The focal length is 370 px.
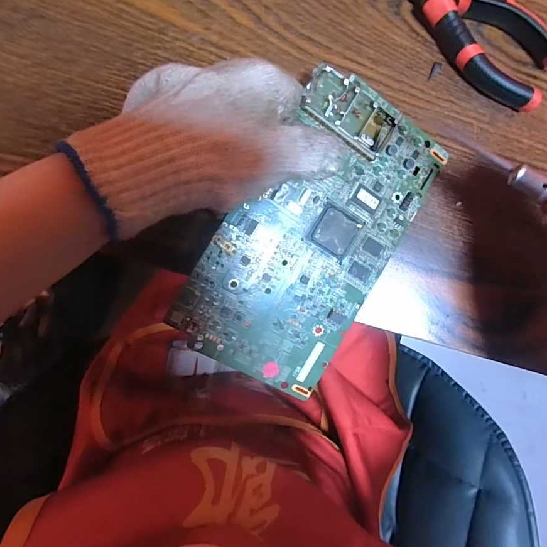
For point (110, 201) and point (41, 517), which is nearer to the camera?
point (110, 201)

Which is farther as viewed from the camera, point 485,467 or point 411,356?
point 411,356

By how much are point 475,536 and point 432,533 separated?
0.058 meters

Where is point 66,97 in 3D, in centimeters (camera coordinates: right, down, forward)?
(-12.2, -10.6, 23.1)

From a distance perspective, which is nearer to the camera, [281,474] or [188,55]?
[188,55]

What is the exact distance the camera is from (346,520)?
239 mm

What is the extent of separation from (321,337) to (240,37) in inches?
7.71

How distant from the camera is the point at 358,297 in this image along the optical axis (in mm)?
238

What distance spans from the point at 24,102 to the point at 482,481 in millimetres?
593

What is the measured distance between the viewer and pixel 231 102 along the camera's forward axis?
6.51 inches

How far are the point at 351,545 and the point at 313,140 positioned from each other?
0.231 metres

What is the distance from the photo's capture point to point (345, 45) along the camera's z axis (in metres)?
0.232

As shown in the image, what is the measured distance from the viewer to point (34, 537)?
0.669ft

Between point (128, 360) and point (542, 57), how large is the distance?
0.458 metres

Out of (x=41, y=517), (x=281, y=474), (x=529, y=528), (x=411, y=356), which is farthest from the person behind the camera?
(x=411, y=356)

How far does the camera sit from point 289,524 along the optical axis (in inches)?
9.52

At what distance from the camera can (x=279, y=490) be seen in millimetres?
266

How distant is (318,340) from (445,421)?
1.249 ft

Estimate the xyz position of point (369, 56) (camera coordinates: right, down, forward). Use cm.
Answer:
(6.3, -14.1, 23.2)

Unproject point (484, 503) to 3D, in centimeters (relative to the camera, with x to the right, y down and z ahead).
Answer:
(26.3, 28.5, 44.9)

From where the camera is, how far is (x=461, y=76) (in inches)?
9.10

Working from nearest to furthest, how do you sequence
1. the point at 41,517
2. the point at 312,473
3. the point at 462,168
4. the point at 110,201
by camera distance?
the point at 110,201
the point at 41,517
the point at 462,168
the point at 312,473

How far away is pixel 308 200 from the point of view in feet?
0.724
